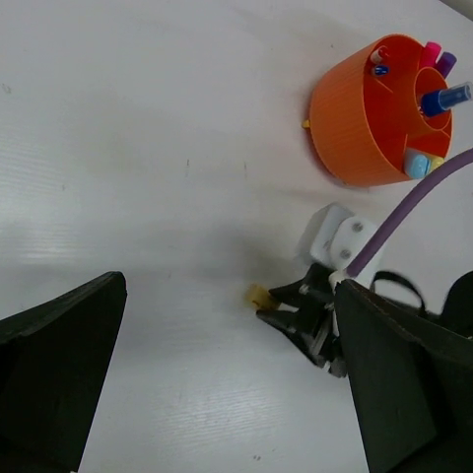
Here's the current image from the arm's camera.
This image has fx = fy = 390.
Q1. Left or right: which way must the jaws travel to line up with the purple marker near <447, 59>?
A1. It's right for the purple marker near <447, 59>.

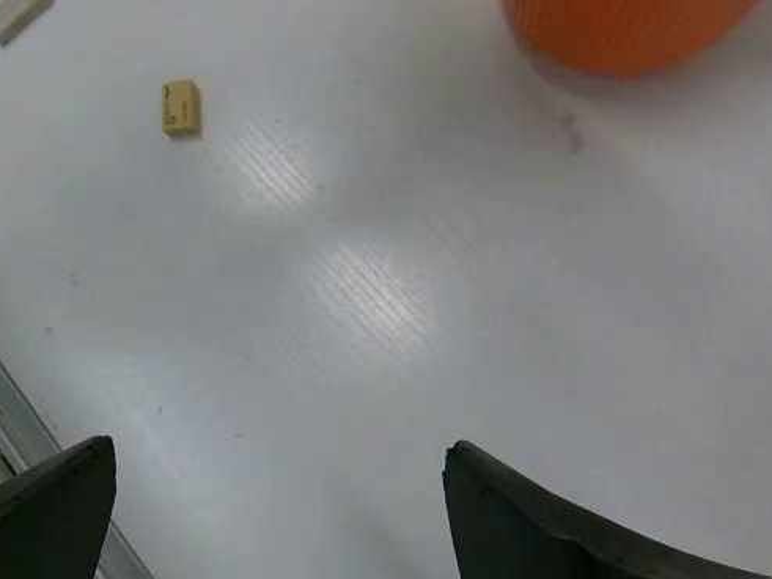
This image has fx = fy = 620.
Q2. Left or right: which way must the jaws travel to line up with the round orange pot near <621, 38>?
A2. It's right for the round orange pot near <621, 38>.

